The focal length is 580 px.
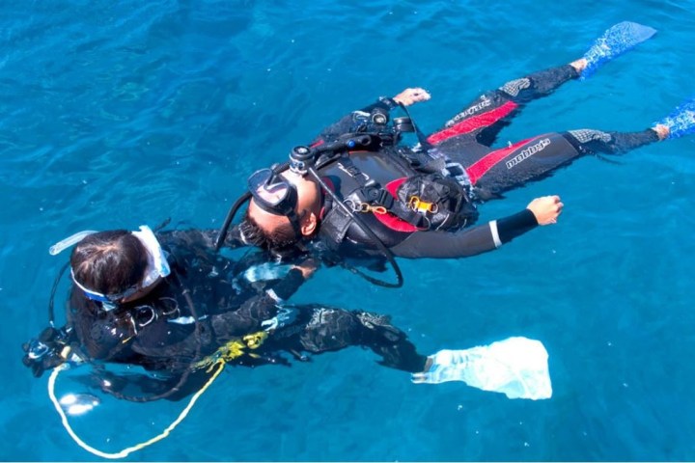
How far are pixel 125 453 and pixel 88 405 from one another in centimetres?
80

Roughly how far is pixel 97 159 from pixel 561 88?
4.93 m

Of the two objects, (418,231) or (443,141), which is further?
(443,141)

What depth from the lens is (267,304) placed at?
3508 millimetres

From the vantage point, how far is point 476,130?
5125 mm

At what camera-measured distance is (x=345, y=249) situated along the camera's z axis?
3.93 metres

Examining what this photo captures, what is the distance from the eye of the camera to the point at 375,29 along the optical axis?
7070mm

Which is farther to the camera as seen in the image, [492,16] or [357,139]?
[492,16]

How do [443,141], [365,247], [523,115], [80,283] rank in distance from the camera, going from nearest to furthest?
[80,283], [365,247], [443,141], [523,115]

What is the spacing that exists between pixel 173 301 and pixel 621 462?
10.7 feet

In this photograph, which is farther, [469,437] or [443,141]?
[443,141]

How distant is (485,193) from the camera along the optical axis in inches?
184

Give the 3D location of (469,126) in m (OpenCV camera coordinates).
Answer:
(1.08, -0.92, 5.16)

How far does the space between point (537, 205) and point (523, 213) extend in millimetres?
95

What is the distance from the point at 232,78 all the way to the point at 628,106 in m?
4.33

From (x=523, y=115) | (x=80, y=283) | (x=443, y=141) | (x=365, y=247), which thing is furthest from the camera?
(x=523, y=115)

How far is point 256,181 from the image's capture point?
3.79 meters

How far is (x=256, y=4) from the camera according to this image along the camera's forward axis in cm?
753

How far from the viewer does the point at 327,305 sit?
4.55 meters

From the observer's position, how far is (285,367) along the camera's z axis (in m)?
4.54

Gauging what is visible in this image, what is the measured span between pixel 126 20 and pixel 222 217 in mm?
3364

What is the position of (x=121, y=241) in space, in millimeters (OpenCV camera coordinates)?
(-1162, 52, 3002)

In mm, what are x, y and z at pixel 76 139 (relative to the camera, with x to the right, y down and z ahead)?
(-2715, -925, 5863)
